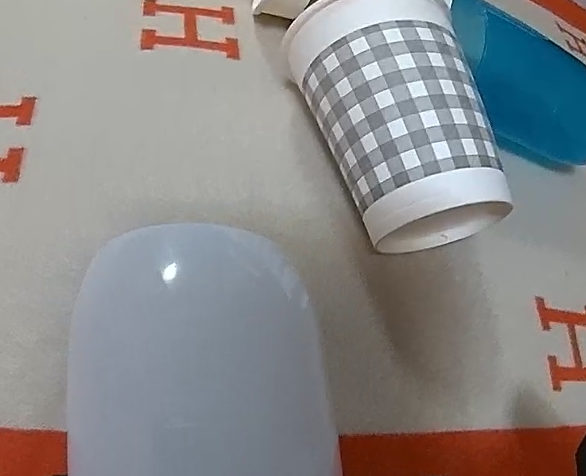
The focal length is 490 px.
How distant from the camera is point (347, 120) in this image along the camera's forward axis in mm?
160

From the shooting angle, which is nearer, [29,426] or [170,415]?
[170,415]

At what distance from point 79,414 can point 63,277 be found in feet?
0.185

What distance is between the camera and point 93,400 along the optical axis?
0.323 ft

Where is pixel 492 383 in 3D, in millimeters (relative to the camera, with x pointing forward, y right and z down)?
(174, 79, 53)

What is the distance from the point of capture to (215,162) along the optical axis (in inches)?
7.14

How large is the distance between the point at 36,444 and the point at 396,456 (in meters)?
0.114

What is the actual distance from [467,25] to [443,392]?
16.1 centimetres

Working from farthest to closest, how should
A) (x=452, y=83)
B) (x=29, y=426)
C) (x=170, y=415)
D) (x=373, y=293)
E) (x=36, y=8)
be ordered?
(x=36, y=8)
(x=373, y=293)
(x=452, y=83)
(x=29, y=426)
(x=170, y=415)

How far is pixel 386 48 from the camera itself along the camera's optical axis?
0.499ft

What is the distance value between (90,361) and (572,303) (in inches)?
8.41

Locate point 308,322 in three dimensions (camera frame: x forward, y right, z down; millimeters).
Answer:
(122, 4, 21)

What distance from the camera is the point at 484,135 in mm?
152

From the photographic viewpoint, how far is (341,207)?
18.9 centimetres

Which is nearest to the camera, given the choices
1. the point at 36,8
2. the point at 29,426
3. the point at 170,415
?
the point at 170,415

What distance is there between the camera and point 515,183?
236mm

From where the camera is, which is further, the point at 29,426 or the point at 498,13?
the point at 498,13

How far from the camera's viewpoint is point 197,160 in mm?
180

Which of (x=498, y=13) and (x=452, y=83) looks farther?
(x=498, y=13)

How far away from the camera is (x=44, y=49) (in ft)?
0.615

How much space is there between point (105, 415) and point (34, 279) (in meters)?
0.066

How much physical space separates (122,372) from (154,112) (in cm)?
11.9

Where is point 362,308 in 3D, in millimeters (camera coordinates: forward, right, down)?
(170, 25, 24)
